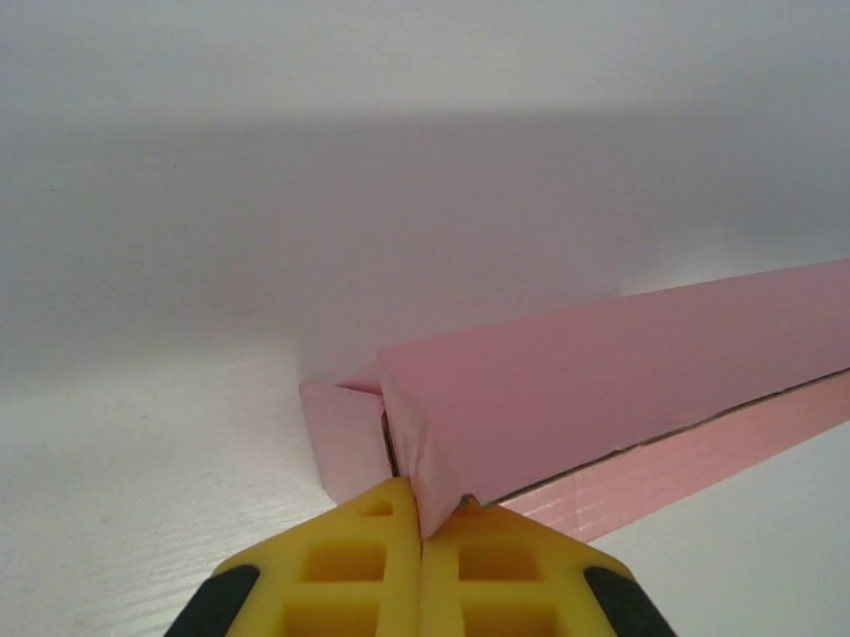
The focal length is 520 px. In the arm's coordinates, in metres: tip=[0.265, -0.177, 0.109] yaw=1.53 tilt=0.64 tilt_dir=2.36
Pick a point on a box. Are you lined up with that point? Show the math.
Box: pixel (598, 373)
Spot straight below the gripper: (344, 448)
Error right in the image ≈ 0.026 m
Error up in the image ≈ 0.024 m
Image right, in the arm's axes = (cos(yaw), sin(yaw)) = (cos(1.53), sin(1.53)) = (0.041, 0.999)
Image up, in the arm's axes = (-sin(yaw), cos(yaw)) = (-0.999, 0.041)
Move = error right * image right + error up * image up = 0.026 * (0.041, 0.999) + 0.024 * (-0.999, 0.041) = (-0.023, 0.027) m
Goal = tip + move = (0.265, -0.177) + (-0.023, 0.027) = (0.242, -0.150) m
Distance to move = sqrt((-0.023)^2 + 0.027^2) = 0.035 m
Lined up (within 0.02 m)? 0.035 >= 0.02, so no
